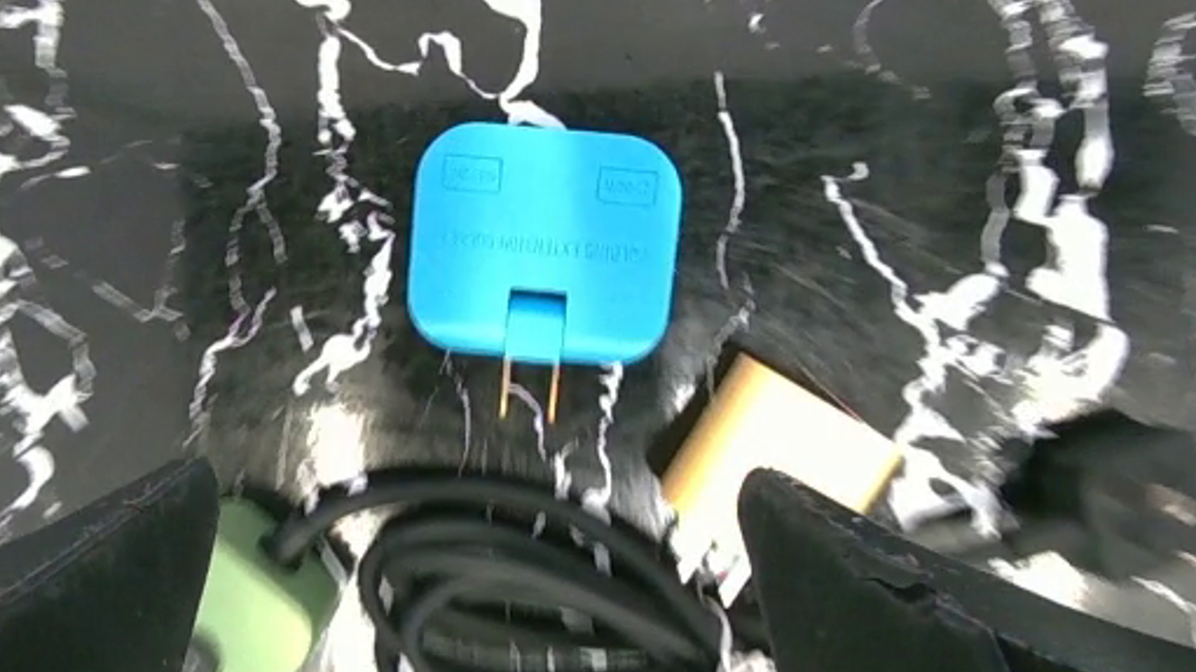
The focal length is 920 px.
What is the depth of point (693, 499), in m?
0.223
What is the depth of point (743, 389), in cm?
22.1
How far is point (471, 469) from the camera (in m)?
0.250
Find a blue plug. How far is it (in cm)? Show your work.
Location: (544, 225)
Opposite edges: (410, 262), (669, 284)
Size in the image = sqrt((669 - 410)^2 + (284 - 262)^2) = 260 px
True size ≈ 6.4 cm
Depth = focal length * true size / size in the image = 920 * 6.4 / 260 = 22.6 cm
